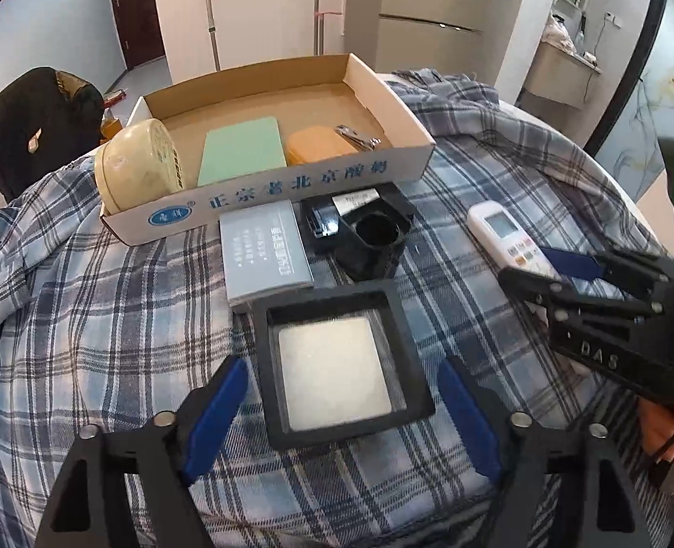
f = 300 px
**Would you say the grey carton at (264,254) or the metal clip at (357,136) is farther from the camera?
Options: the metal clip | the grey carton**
the metal clip

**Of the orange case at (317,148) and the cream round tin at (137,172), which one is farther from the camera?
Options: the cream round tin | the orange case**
the orange case

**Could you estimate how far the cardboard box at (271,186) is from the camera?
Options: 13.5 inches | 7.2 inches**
7.2 inches

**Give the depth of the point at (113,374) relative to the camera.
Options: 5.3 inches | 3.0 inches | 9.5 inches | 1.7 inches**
5.3 inches

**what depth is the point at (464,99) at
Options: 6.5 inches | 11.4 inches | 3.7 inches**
11.4 inches

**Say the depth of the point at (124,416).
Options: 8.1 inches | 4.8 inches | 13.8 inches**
4.8 inches

